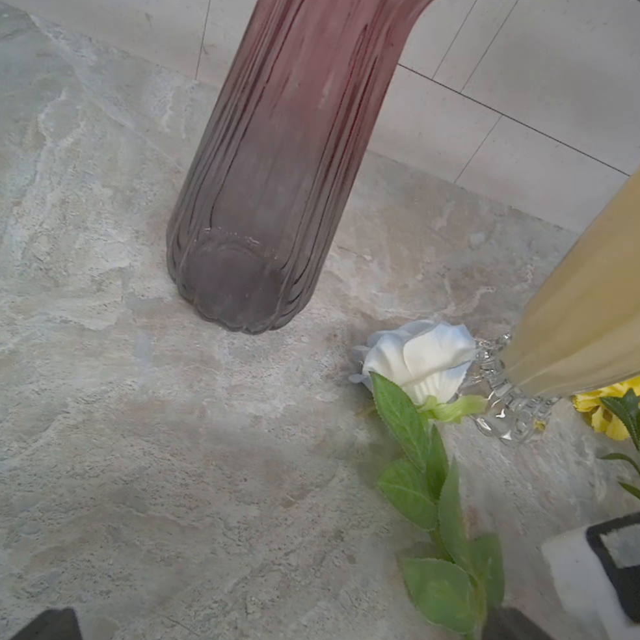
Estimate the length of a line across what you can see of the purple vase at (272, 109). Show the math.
True span ≈ 7.3 cm
Opposite edges: (223, 85), (363, 154)
Apparent span = √((363 − 223)² + (154 − 85)²) = 156 px
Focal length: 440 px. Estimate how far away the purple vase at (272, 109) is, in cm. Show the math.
Distance = focal length × true span ÷ apparent span = 440 × 7.3 ÷ 156 = 20.6 cm
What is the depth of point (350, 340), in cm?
31.6
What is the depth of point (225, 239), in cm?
24.0
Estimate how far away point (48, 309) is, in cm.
24.4
